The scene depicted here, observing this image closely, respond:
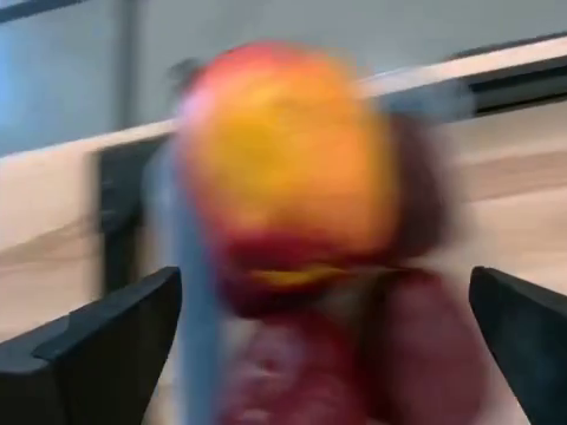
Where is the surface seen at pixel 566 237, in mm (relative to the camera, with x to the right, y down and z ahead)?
(158, 14, 207)

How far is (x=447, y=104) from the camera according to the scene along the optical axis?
23.3 cm

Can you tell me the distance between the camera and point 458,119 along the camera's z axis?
0.23 metres

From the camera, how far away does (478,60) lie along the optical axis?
23.1cm

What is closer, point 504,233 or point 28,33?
point 504,233

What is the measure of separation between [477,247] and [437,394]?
9.6 cm

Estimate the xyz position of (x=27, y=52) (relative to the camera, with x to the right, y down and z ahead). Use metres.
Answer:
(-1.071, -0.671, 1.624)

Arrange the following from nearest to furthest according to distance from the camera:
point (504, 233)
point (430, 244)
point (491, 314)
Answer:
point (491, 314) < point (430, 244) < point (504, 233)

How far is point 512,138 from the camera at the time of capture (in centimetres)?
22.4

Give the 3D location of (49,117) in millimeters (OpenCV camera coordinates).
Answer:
(-920, -373, 1520)

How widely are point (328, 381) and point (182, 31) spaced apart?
1.51 metres

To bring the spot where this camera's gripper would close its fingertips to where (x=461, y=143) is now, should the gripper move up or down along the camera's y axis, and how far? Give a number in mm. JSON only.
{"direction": "up", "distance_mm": 63}

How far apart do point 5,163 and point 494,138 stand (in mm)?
371

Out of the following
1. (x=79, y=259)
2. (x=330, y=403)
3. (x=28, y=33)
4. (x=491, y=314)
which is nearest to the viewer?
(x=491, y=314)

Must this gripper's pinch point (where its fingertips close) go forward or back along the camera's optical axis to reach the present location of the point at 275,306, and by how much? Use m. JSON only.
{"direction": "forward", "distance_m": 0.059}

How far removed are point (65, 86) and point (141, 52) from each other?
350 mm

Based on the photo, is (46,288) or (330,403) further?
(46,288)

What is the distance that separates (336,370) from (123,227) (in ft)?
0.56

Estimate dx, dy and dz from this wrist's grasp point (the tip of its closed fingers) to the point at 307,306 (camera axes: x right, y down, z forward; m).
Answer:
(-0.002, 0.022, 0.061)

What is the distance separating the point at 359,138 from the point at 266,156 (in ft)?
0.11

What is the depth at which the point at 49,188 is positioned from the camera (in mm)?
304

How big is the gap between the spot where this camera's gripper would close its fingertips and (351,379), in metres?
0.07

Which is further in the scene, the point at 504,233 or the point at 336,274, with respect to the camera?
the point at 504,233

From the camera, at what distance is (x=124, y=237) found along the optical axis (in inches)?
10.09

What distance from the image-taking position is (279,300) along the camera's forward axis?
0.17 metres

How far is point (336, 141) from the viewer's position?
13.3 centimetres

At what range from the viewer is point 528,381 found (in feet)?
0.27
